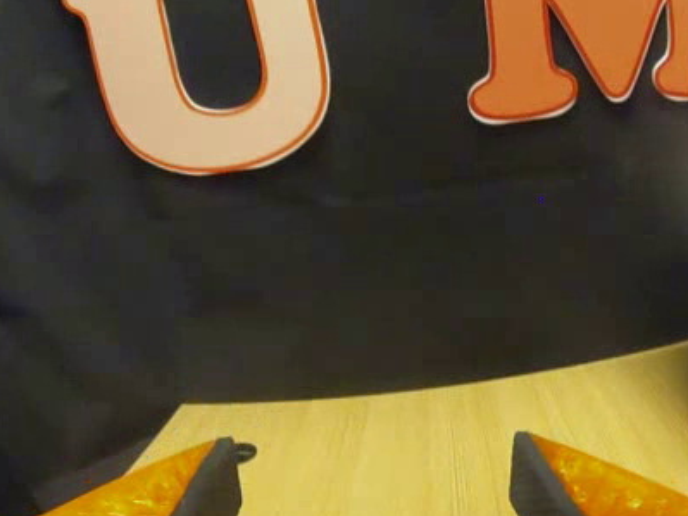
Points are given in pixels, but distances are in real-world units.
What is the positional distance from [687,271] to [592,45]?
0.332 metres

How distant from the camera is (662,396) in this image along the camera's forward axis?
51.3 centimetres

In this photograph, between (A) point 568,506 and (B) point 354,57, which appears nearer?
(A) point 568,506

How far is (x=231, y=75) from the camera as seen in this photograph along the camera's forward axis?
1.798 ft

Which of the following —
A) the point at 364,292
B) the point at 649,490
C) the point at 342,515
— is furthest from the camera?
the point at 364,292

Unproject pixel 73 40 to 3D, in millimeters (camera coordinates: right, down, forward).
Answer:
(-323, -279, 545)

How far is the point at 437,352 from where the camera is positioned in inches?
25.77

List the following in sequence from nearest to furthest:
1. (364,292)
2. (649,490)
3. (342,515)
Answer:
(649,490) < (342,515) < (364,292)

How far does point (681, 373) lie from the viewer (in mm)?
542

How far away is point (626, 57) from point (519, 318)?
354 mm

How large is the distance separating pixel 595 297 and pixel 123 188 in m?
0.576

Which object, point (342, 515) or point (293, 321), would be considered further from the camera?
point (293, 321)

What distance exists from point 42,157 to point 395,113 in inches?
16.90

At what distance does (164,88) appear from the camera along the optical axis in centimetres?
55.6

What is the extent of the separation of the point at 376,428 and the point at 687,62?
55.9cm

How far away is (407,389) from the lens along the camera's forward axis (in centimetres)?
67.9

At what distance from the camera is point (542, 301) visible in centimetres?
61.3

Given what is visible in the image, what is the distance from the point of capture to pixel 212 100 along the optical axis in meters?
0.561

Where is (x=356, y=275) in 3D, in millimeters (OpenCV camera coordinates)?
(13, 22, 622)

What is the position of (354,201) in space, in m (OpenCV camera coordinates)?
(0.011, -0.068, 0.584)

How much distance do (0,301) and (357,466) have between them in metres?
0.505

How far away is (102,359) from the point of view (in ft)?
2.305
